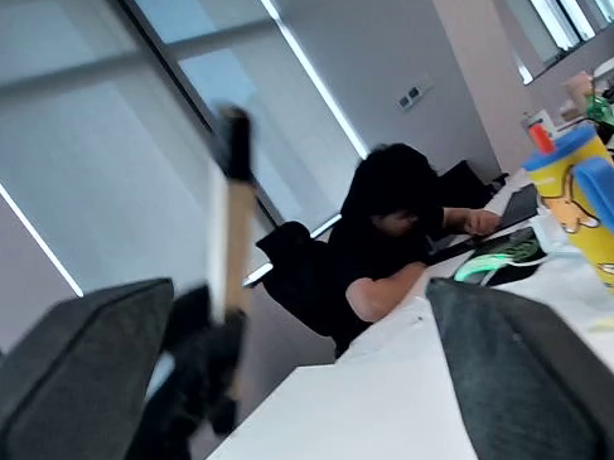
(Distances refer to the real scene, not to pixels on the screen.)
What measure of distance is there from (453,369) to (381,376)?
645 millimetres

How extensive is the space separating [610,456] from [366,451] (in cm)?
52.5

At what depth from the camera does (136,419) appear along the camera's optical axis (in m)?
0.07

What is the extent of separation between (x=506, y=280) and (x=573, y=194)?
11.66 inches

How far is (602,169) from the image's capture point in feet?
1.45

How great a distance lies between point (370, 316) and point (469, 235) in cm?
42.7

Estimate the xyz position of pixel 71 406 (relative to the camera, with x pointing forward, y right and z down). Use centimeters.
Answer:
(5.7, -3.8, 2.8)

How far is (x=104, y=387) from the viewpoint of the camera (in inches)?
2.54

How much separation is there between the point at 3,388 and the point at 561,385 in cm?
8.1

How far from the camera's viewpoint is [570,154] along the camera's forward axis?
0.49m

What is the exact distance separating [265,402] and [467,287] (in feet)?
2.94

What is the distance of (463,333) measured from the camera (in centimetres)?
8.1

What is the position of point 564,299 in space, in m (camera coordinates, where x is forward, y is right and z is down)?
(0.578, 0.379, 0.104)

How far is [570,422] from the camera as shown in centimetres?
5.3

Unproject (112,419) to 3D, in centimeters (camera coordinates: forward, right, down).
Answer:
(6.6, -3.6, 3.5)

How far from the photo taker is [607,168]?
0.44 m

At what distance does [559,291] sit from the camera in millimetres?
607

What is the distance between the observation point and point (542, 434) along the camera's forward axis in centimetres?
5.8
